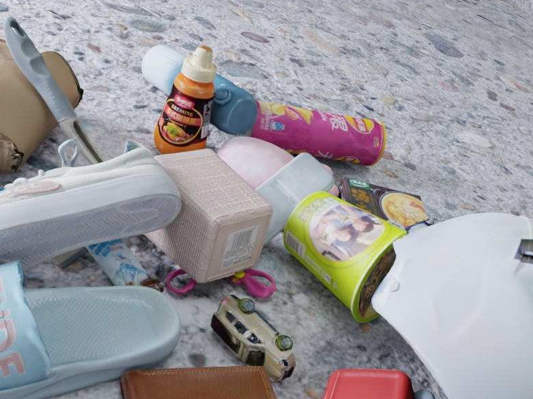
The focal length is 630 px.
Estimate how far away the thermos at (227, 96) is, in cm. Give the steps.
Opposite edges: (144, 56), (254, 123)
Real span across the line of sight ≈ 17.8 cm
Apparent span = √((254 − 144)² + (123 − 56)²) = 129 px
Distance = focal length × real span / apparent span = 630 × 17.8 / 129 = 86.9 cm
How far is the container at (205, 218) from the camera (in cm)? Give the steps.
Opposite edges: (207, 149), (207, 282)
Real span across the line of sight ≈ 13.5 cm
Apparent span = 282 − 149 = 133 px
Distance = focal length × real span / apparent span = 630 × 13.5 / 133 = 63.9 cm
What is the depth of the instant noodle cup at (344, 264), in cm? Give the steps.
Opposite edges: (284, 227), (385, 275)
Real span across the line of sight ≈ 12.2 cm
Apparent span = √((385 − 284)² + (275 − 227)²) = 112 px
Distance = focal length × real span / apparent span = 630 × 12.2 / 112 = 68.6 cm
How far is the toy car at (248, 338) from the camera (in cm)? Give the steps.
Opposite edges: (219, 303), (292, 374)
Real span across the line of sight ≈ 9.1 cm
Apparent span = √((292 − 219)² + (374 − 303)²) = 102 px
Distance = focal length × real span / apparent span = 630 × 9.1 / 102 = 56.2 cm
